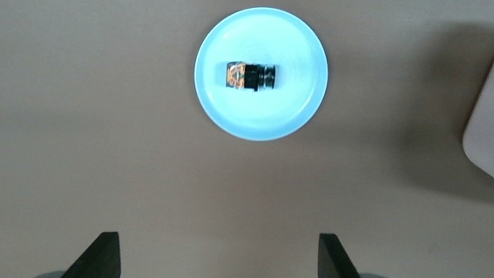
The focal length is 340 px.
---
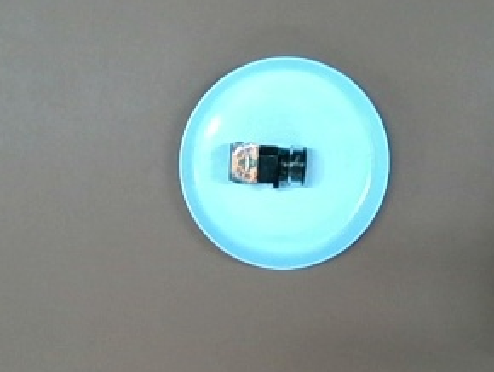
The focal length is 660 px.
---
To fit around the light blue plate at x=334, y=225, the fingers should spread 18.7 cm.
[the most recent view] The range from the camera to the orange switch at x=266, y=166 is 57.2 cm.
